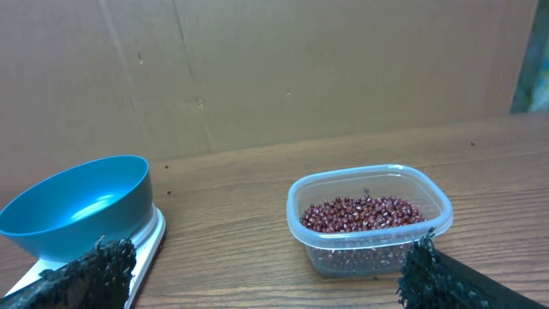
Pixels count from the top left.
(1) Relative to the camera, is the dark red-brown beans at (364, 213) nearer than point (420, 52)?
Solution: yep
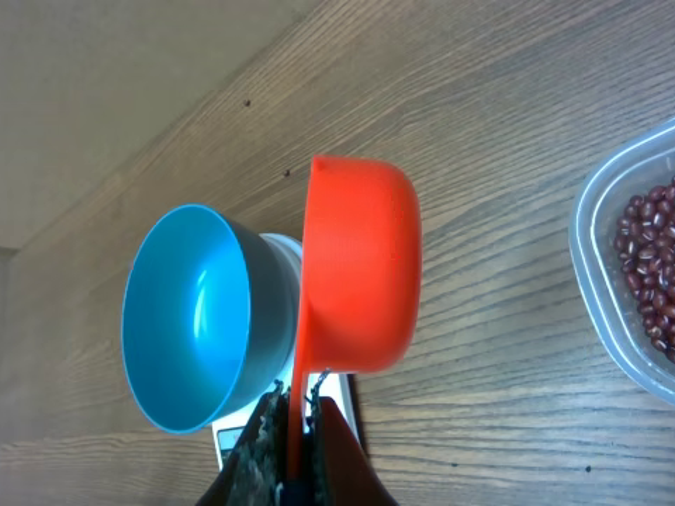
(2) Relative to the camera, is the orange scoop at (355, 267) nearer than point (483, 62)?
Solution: yep
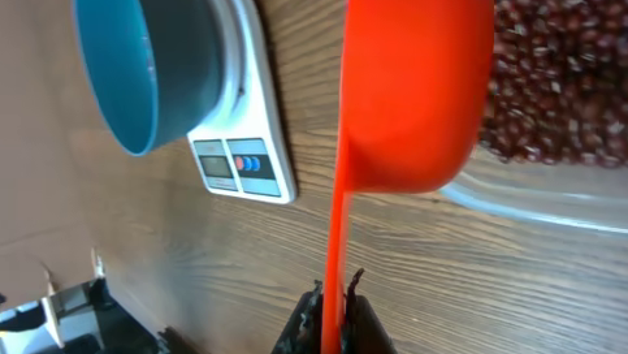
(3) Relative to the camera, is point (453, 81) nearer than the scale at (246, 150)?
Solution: yep
